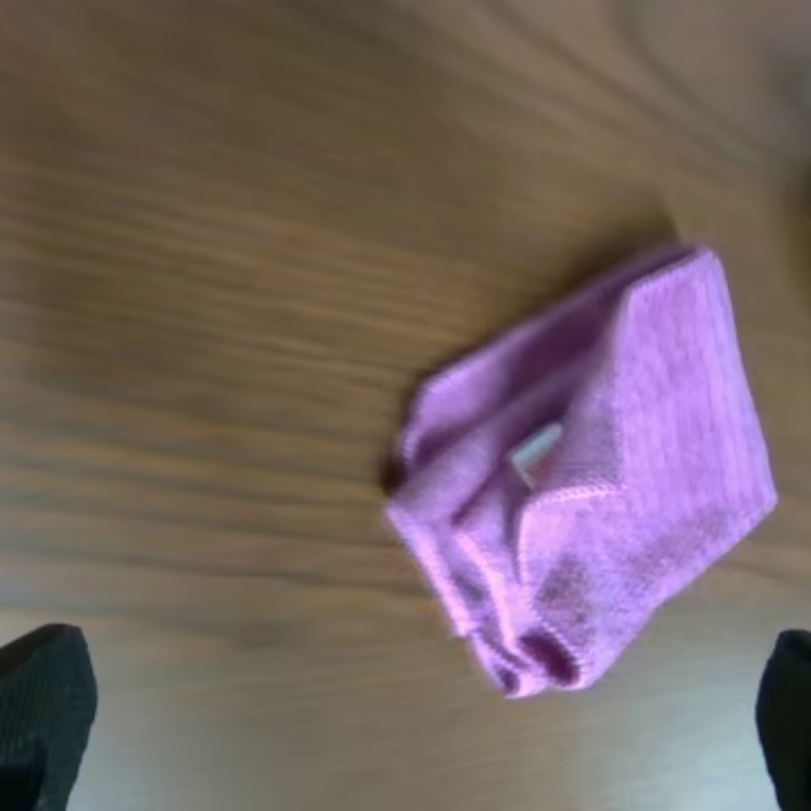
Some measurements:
Moving straight along its axis, the tool tip reaches the level of the cloth at (x=557, y=532) after 141 millimetres.
The approach depth from the fingertips to the small white tag at (x=528, y=458) is about 152 millimetres.
I need to move sideways to line up with the cloth at (x=557, y=532), and the move is 49 millimetres to the right.
To be in line with the small white tag at (x=528, y=458), the fingertips should slide 38 millimetres to the right.
